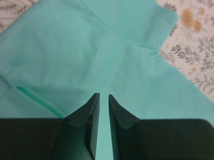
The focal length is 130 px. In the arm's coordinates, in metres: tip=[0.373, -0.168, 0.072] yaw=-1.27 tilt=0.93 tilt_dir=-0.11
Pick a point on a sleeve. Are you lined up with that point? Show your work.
Sleeve: pixel (133, 23)
Going straight down, the gripper lands at: (86, 91)
Error right in the picture ≈ 0.082 m
Error up in the picture ≈ 0.113 m
Picture right, in the arm's axes = (cos(yaw), sin(yaw)) = (cos(-1.27), sin(-1.27)) = (0.296, -0.955)
Picture up, in the arm's axes = (-sin(yaw), cos(yaw)) = (0.955, 0.296)
Move = error right * picture right + error up * picture up = 0.082 * (0.296, -0.955) + 0.113 * (0.955, 0.296) = (0.132, -0.045) m
Target = tip + move = (0.373, -0.168) + (0.132, -0.045) = (0.505, -0.213) m
Length of the move = sqrt(0.132^2 + (-0.045)^2) = 0.139 m
Lined up (within 0.02 m)? 0.139 >= 0.02, so no
